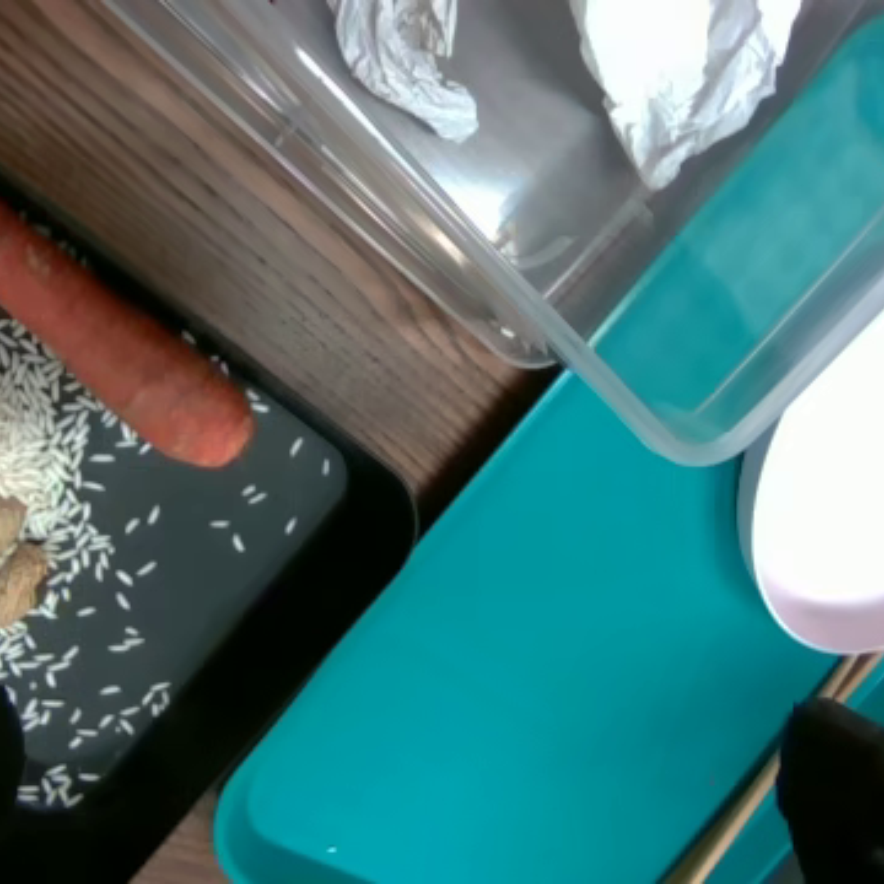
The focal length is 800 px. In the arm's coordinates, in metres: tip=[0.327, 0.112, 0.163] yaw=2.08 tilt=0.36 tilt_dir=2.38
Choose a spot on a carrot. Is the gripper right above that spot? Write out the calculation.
Carrot: at (141, 369)
Spot straight below the gripper: (226, 399)
Error right in the image ≈ -0.021 m
Error up in the image ≈ 0.009 m
Image right, in the arm's axes = (cos(yaw), sin(yaw)) = (cos(2.08), sin(2.08)) = (-0.487, 0.873)
Image up, in the arm's axes = (-sin(yaw), cos(yaw)) = (-0.873, -0.487)
Move = error right * image right + error up * image up = -0.021 * (-0.487, 0.873) + 0.009 * (-0.873, -0.487) = (0.002, -0.023) m
Target = tip + move = (0.327, 0.112) + (0.002, -0.023) = (0.329, 0.089) m
Length of the move = sqrt(0.002^2 + (-0.023)^2) = 0.023 m
Lined up (within 0.02 m)? 0.023 >= 0.02, so no
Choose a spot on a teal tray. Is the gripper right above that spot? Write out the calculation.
Teal tray: at (524, 735)
Spot straight below the gripper: (226, 399)
Error right in the image ≈ 0.119 m
Error up in the image ≈ -0.169 m
Image right, in the arm's axes = (cos(yaw), sin(yaw)) = (cos(2.08), sin(2.08)) = (-0.487, 0.873)
Image up, in the arm's axes = (-sin(yaw), cos(yaw)) = (-0.873, -0.487)
Move = error right * image right + error up * image up = 0.119 * (-0.487, 0.873) + (-0.169) * (-0.873, -0.487) = (0.090, 0.186) m
Target = tip + move = (0.327, 0.112) + (0.090, 0.186) = (0.417, 0.298) m
Length of the move = sqrt(0.090^2 + 0.186^2) = 0.207 m
Lined up (within 0.02 m)? 0.207 >= 0.02, so no
